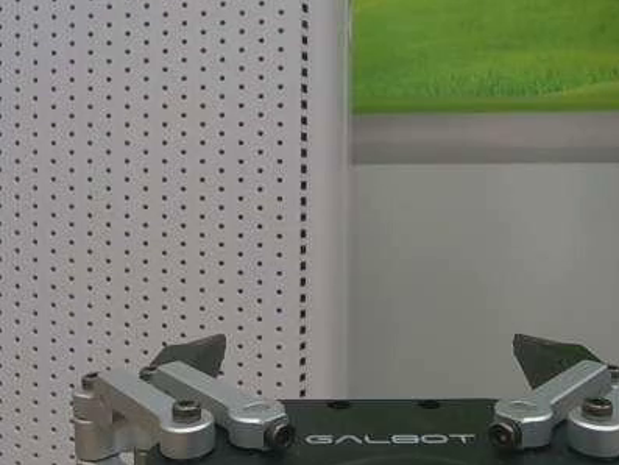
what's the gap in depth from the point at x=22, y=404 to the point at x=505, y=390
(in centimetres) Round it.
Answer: approx. 46 centimetres
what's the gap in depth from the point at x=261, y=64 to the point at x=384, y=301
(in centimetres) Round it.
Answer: approx. 52 centimetres
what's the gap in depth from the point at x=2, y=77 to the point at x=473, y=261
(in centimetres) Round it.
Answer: approx. 47 centimetres
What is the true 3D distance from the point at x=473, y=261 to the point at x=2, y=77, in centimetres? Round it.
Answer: approx. 75 centimetres
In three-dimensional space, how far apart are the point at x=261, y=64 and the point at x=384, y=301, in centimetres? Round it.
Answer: approx. 61 centimetres
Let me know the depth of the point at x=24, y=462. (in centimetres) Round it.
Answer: approx. 57 centimetres
